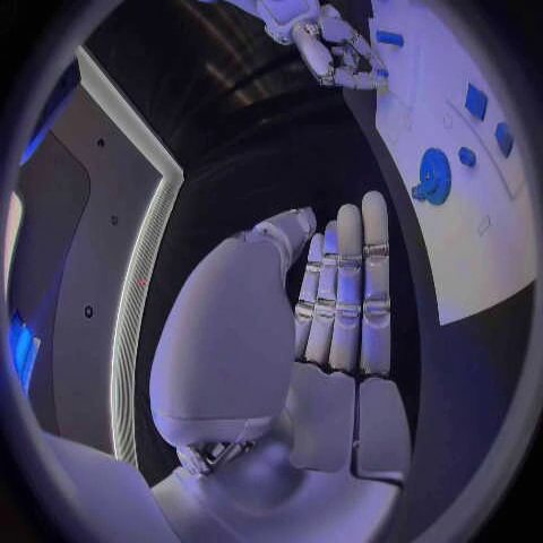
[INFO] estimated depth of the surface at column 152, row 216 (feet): 4.1
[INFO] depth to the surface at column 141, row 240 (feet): 3.8
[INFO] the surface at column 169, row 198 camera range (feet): 4.6
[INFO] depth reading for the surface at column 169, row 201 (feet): 4.6
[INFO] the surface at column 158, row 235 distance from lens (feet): 4.2
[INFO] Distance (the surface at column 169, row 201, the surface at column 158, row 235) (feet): 1.1
